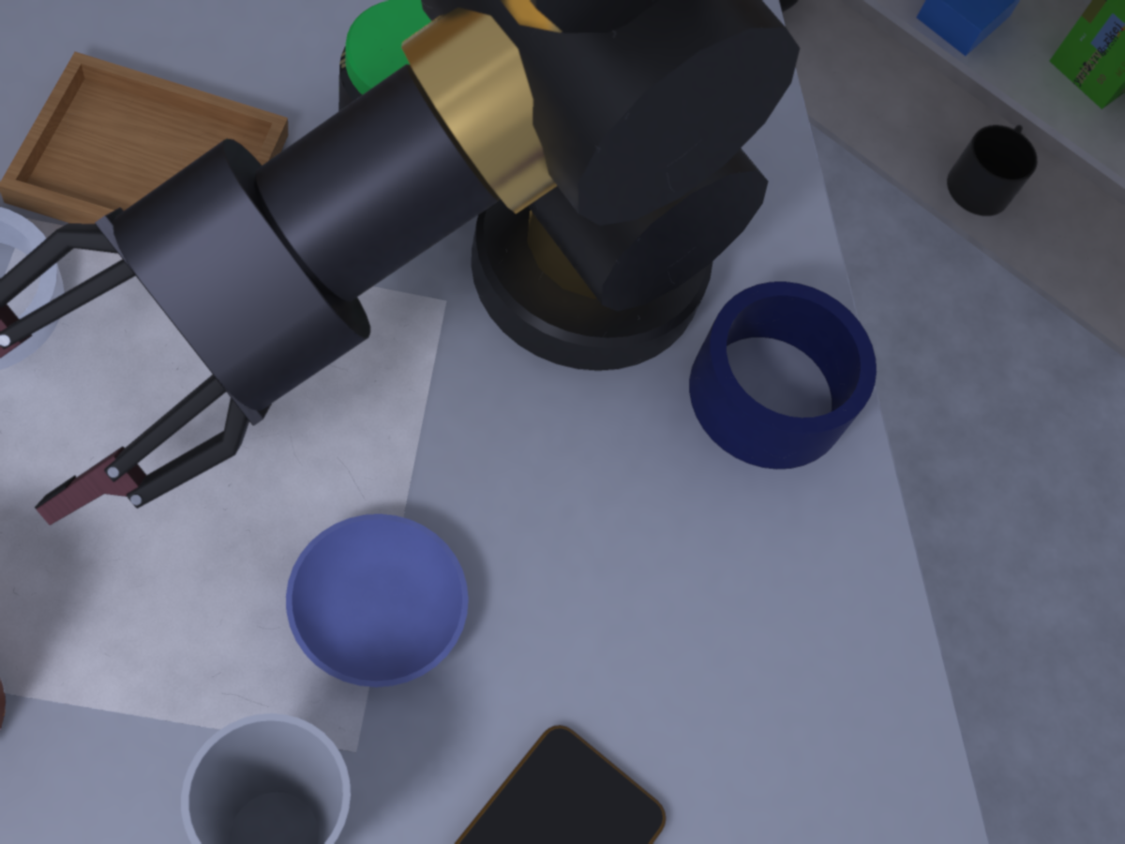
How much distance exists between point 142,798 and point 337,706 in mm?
99

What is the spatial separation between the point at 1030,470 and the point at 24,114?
128.1 centimetres

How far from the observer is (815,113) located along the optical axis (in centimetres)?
186.3

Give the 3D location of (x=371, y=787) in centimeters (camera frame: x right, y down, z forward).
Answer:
(-9.2, 17.6, 65.7)

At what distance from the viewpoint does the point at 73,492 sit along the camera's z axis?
578 millimetres

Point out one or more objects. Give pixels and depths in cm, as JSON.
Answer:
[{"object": "tray", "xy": [123, 140], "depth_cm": 78.9}, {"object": "bowl", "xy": [377, 600], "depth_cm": 69.2}]

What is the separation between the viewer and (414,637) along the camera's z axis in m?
0.687

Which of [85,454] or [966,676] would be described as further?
[966,676]

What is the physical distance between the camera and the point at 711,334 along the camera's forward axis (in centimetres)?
74.3

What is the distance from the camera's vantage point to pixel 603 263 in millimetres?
669

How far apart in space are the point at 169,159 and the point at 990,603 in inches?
45.05

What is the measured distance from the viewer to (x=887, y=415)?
66.27 inches

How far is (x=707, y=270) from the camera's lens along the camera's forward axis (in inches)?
30.61

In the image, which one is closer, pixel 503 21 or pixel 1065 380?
pixel 503 21

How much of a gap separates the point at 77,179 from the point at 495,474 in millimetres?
293

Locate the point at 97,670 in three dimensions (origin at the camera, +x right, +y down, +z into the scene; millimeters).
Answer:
(-225, 120, 659)

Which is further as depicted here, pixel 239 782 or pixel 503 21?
pixel 239 782

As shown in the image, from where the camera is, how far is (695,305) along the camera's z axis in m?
0.768
